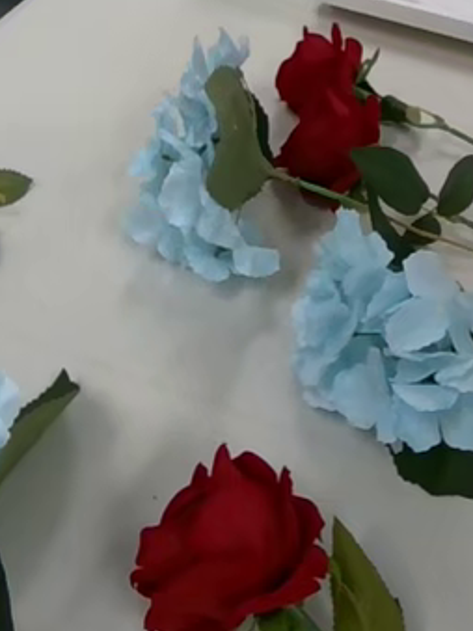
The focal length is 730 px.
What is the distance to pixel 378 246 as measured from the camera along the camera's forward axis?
39.5 centimetres

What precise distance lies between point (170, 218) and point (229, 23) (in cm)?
33.1

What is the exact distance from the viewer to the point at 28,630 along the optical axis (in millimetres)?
362

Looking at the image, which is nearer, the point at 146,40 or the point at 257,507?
the point at 257,507

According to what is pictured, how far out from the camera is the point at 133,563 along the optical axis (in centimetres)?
38.3

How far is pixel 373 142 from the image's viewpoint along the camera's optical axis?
1.747ft

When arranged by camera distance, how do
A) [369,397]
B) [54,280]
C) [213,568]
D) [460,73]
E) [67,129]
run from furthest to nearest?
[460,73] > [67,129] > [54,280] > [369,397] > [213,568]

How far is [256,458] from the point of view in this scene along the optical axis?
0.37 m

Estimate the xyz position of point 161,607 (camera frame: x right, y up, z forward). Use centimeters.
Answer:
(-3.1, -12.4, 33.8)

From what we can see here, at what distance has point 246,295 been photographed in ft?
1.61

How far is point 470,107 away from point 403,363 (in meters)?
0.38

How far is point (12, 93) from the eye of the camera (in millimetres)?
594

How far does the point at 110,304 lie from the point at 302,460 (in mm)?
155

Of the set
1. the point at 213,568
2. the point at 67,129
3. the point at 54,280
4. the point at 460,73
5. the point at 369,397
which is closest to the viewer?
the point at 213,568

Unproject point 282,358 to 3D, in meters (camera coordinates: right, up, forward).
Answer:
(0.029, -0.025, 0.462)

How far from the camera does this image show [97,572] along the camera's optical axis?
0.38 metres

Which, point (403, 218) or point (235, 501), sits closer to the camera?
point (235, 501)

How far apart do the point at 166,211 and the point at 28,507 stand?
0.18 metres

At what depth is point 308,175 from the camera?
0.53 m

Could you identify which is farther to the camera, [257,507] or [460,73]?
[460,73]

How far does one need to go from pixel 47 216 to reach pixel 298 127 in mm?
188

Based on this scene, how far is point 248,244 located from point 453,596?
0.24 metres

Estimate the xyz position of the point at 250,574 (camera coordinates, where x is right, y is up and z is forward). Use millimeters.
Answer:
(7, -108, 329)
